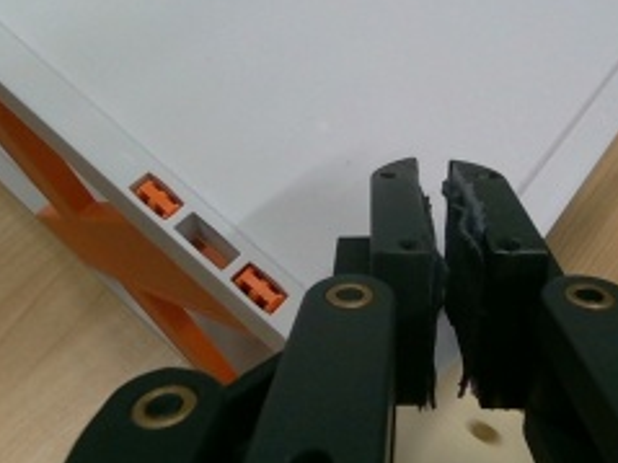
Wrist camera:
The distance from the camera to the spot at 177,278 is 14.3 cm.
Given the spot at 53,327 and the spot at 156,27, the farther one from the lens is the spot at 53,327.
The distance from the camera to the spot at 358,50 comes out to 13.0 cm.
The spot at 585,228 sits 30.9 cm from the camera.
